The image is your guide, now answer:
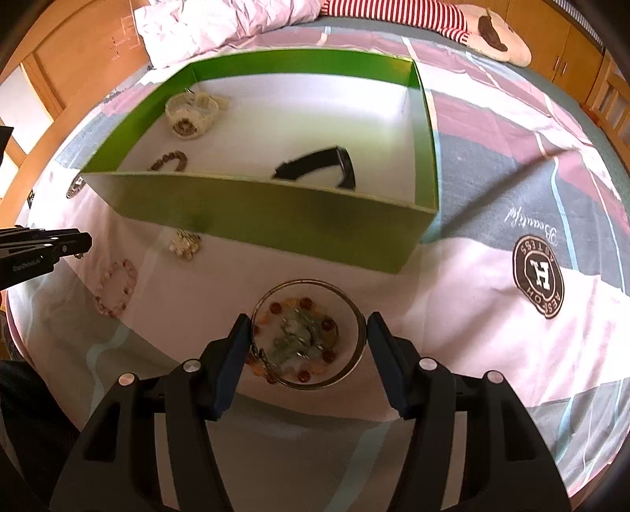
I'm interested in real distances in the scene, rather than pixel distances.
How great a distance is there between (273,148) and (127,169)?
160 millimetres

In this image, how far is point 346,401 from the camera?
0.125m

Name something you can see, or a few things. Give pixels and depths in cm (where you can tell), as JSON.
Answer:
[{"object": "amber beaded bracelet", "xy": [305, 303]}, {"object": "crumpled duvet", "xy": [221, 28]}, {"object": "round brown logo", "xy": [538, 275]}, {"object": "wide metal bangle", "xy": [315, 284]}, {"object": "plush toy", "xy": [491, 31]}, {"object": "green pendant", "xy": [293, 341], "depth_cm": 14.1}]

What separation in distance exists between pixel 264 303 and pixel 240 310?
17 mm

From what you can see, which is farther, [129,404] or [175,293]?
[175,293]

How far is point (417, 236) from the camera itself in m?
0.110

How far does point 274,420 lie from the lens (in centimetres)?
12.2

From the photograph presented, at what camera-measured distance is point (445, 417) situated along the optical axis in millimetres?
48

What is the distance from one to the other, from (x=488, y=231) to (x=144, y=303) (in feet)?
0.917

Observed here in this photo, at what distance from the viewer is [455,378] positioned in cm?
6.9

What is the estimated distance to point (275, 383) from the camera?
131mm

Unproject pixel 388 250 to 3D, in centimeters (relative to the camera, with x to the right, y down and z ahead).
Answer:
(4.3, -0.3, 13.0)

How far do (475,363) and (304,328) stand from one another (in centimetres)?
12.0

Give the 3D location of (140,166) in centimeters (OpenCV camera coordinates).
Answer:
(-19.0, -10.1, 20.8)

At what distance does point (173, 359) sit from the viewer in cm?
13.9

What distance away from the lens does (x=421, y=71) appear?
0.977 feet

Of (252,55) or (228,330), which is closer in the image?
(228,330)

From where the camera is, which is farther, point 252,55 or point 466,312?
point 252,55
